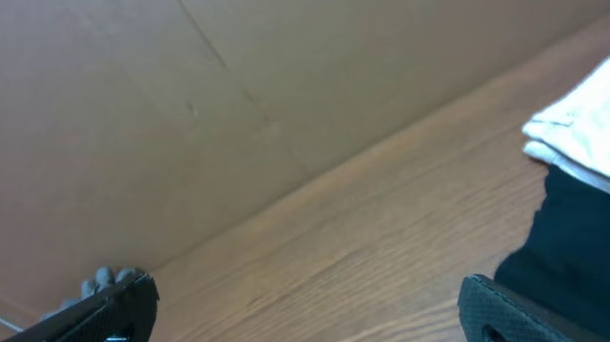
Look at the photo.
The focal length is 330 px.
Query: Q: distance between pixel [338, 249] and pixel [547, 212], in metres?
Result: Looks like 0.244 meters.
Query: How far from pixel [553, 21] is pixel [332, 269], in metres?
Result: 0.572 meters
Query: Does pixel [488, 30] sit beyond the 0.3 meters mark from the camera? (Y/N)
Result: Y
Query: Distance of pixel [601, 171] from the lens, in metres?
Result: It's about 0.273 meters away.
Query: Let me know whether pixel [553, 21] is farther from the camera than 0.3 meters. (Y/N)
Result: Y
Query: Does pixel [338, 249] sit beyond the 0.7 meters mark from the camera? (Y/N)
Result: N
